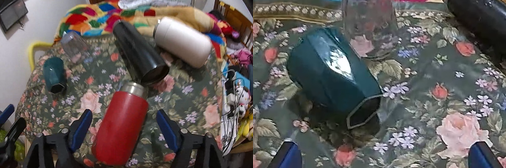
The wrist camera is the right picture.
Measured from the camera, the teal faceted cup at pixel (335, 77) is 21.8 cm away.
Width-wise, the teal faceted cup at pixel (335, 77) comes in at 6.1 cm.
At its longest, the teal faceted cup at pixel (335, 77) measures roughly 11.0 cm.
